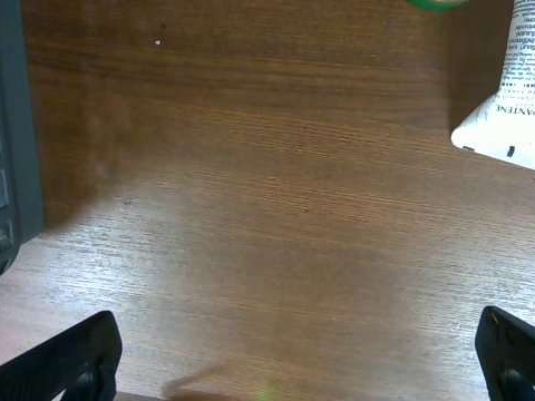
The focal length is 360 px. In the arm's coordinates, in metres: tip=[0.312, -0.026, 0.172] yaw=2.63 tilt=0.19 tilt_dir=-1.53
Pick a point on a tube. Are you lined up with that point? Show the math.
Tube: pixel (521, 128)
Going straight down, the gripper lands at: (324, 175)
Gap right in the image: about 0.112 m
Gap up in the image: about 0.041 m
Image right, in the arm's axes = (cos(yaw), sin(yaw)) = (cos(2.63), sin(2.63)) = (-0.872, 0.490)
Image up, in the arm's axes = (-sin(yaw), cos(yaw)) = (-0.490, -0.872)
Move = gap right * image right + gap up * image up = 0.112 * (-0.872, 0.490) + 0.041 * (-0.490, -0.872) = (-0.118, 0.019) m
Target = tip + move = (0.312, -0.026) + (-0.118, 0.019) = (0.194, -0.007) m
Length of the move = sqrt((-0.118)^2 + 0.019^2) = 0.120 m
Lined up (within 0.02 m)? 0.120 >= 0.02, so no
